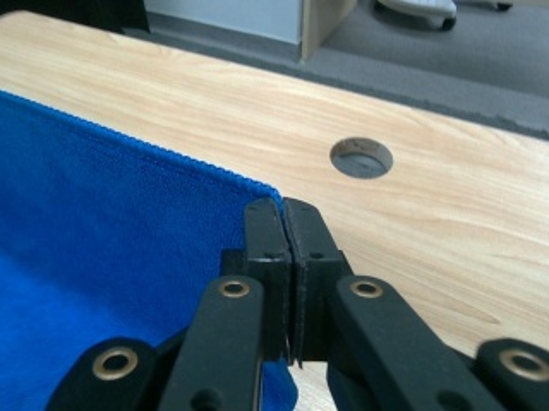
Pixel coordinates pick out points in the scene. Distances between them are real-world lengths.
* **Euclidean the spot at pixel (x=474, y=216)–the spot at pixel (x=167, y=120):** 26.4 centimeters
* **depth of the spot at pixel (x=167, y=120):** 34.1 centimeters
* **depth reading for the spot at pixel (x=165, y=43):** 161.4 centimeters
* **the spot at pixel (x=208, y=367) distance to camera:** 5.0 centimeters
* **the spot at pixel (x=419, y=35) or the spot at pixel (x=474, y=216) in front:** the spot at pixel (x=474, y=216)
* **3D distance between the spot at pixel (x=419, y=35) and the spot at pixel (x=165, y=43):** 109.3 centimeters
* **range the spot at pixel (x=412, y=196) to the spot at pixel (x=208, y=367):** 25.7 centimeters
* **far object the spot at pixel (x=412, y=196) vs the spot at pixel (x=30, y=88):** the spot at pixel (x=30, y=88)
